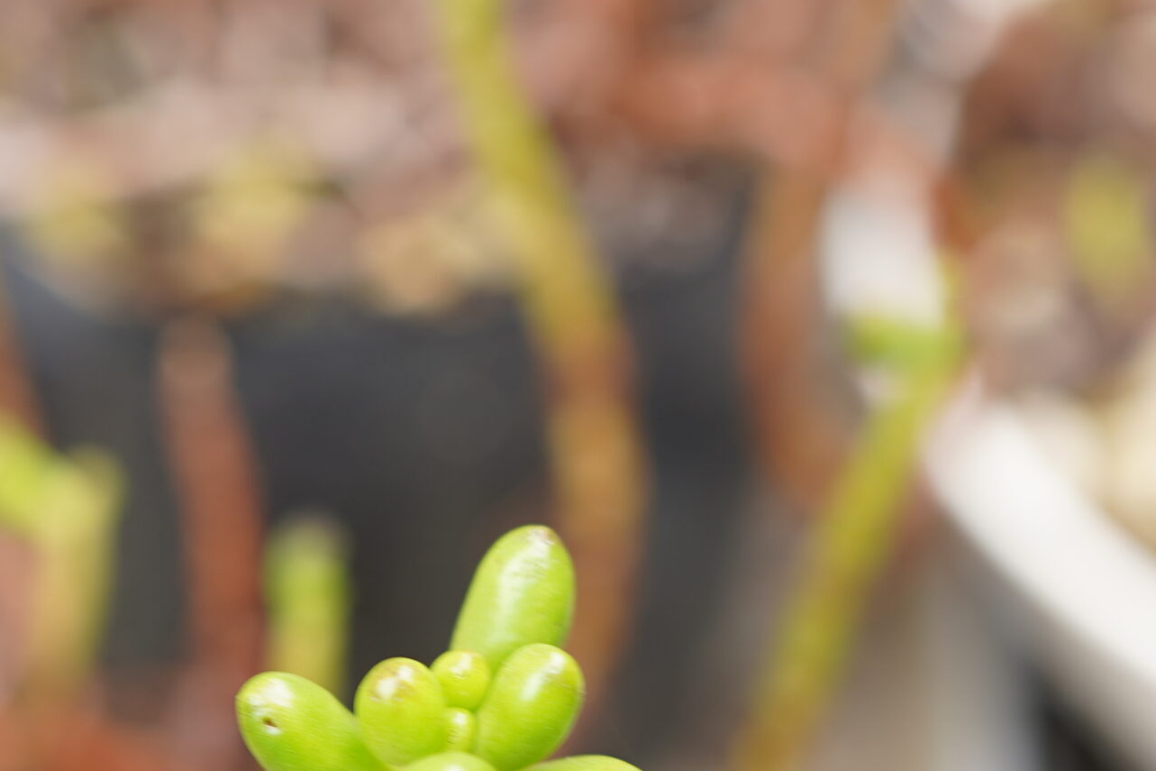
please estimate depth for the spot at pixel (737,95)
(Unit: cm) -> Its depth is about 32.4 centimeters.
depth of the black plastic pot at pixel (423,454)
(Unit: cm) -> 33.7 centimeters.
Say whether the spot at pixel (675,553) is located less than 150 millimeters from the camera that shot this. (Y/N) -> N
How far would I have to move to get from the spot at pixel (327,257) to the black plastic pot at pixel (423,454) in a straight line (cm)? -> Approximately 2.4 centimeters.
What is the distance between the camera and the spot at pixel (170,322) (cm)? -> Roughly 32.7 centimeters.
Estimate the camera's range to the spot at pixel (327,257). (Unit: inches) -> 13.4 inches from the camera.
